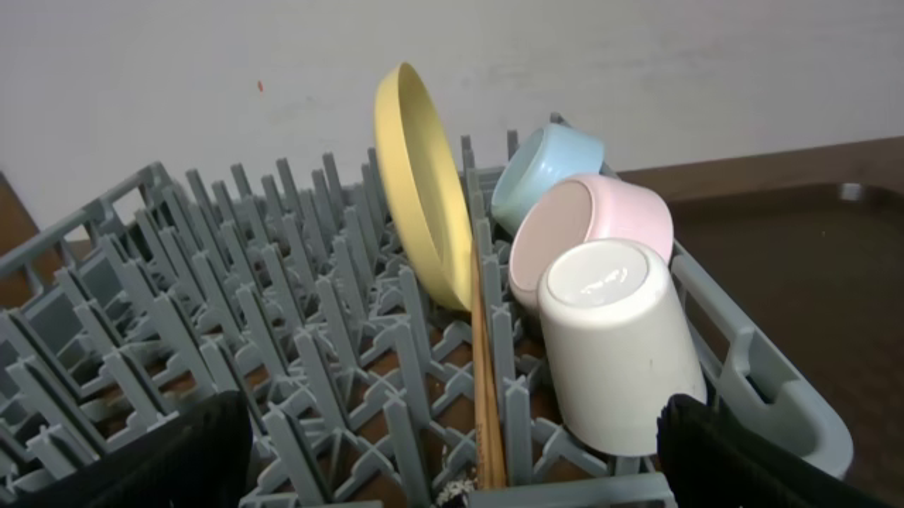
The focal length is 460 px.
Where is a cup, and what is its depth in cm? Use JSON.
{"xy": [619, 345], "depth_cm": 18.6}
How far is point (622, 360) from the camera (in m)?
0.189
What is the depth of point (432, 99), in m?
0.559
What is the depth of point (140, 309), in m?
0.422
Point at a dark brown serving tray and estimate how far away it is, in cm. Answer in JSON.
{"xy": [798, 247], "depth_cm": 41.6}
